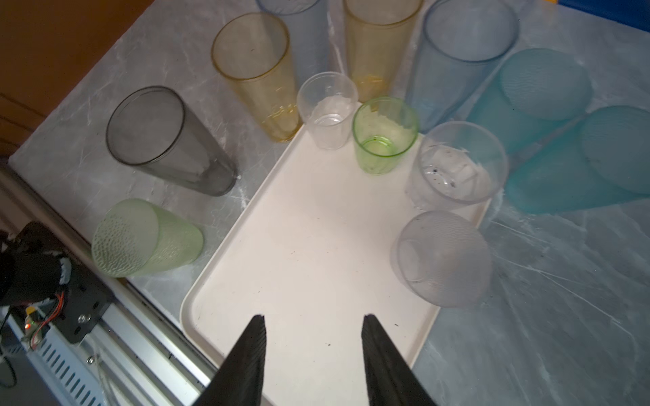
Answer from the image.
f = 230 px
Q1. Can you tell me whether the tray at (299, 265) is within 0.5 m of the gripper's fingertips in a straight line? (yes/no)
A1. yes

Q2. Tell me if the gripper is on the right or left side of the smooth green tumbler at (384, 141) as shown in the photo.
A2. left

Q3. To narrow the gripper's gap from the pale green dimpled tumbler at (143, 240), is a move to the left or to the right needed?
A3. left

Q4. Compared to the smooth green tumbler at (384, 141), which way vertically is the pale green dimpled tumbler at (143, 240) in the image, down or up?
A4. down

